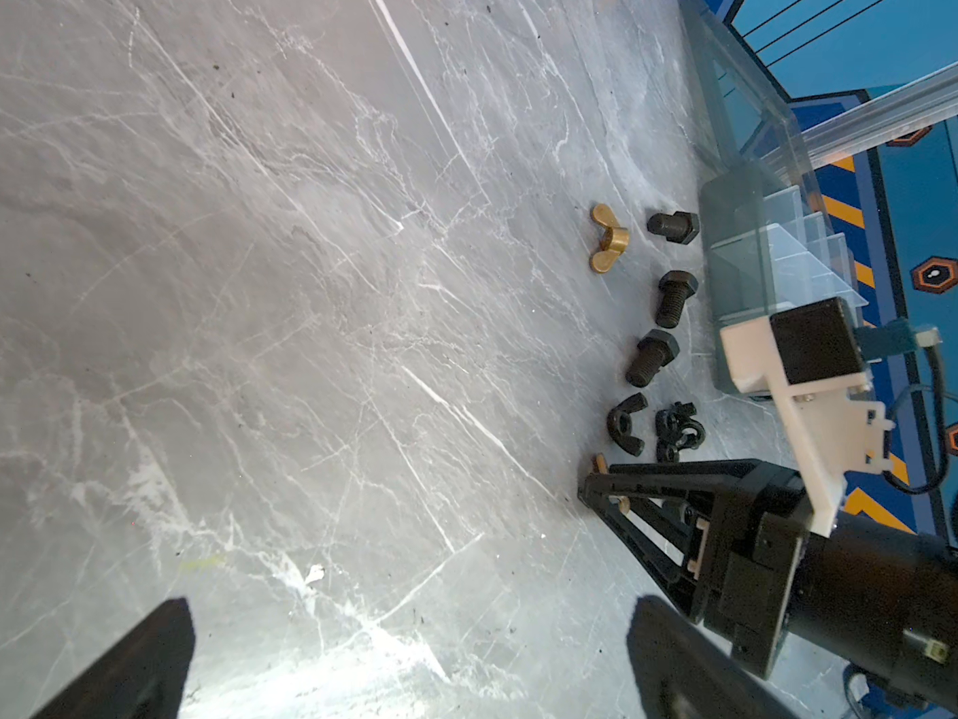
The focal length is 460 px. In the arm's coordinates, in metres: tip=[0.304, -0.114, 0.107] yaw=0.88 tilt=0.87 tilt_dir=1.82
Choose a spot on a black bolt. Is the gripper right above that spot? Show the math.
Black bolt: pixel (658, 347)
Where the gripper would land: (262, 553)
Offset right in the image ≈ 0.268 m
Offset up in the image ≈ 0.105 m
Image right, in the arm's axes = (cos(yaw), sin(yaw)) = (cos(0.88), sin(0.88)) = (0.637, 0.771)
Image up, in the arm's axes = (-sin(yaw), cos(yaw)) = (-0.771, 0.637)
Move = offset right × image right + offset up × image up = 0.268 × (0.637, 0.771) + 0.105 × (-0.771, 0.637) = (0.090, 0.274) m
Target = tip + move = (0.304, -0.114) + (0.090, 0.274) = (0.394, 0.160) m
Distance to move = √(0.090² + 0.274²) = 0.288 m
Lined up (within 0.02 m)? 0.288 ≥ 0.02, so no
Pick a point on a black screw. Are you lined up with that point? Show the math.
Black screw: pixel (676, 225)
Where the gripper would land: (262, 553)
Offset right in the image ≈ 0.316 m
Offset up in the image ≈ 0.206 m
Image right, in the arm's axes = (cos(yaw), sin(yaw)) = (cos(0.88), sin(0.88)) = (0.637, 0.771)
Image up, in the arm's axes = (-sin(yaw), cos(yaw)) = (-0.771, 0.637)
Move = offset right × image right + offset up × image up = 0.316 × (0.637, 0.771) + 0.206 × (-0.771, 0.637) = (0.042, 0.375) m
Target = tip + move = (0.304, -0.114) + (0.042, 0.375) = (0.346, 0.261) m
Distance to move = √(0.042² + 0.375²) = 0.377 m
Lined up (within 0.02 m)? 0.377 ≥ 0.02, so no
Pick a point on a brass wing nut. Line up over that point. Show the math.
Brass wing nut: pixel (617, 237)
Where the gripper would land: (262, 553)
Offset right in the image ≈ 0.228 m
Offset up in the image ≈ 0.173 m
Image right, in the arm's axes = (cos(yaw), sin(yaw)) = (cos(0.88), sin(0.88)) = (0.637, 0.771)
Image up, in the arm's axes = (-sin(yaw), cos(yaw)) = (-0.771, 0.637)
Move = offset right × image right + offset up × image up = 0.228 × (0.637, 0.771) + 0.173 × (-0.771, 0.637) = (0.012, 0.286) m
Target = tip + move = (0.304, -0.114) + (0.012, 0.286) = (0.316, 0.172) m
Distance to move = √(0.012² + 0.286²) = 0.286 m
Lined up already (within 0.02 m)? 0.286 ≥ 0.02, so no
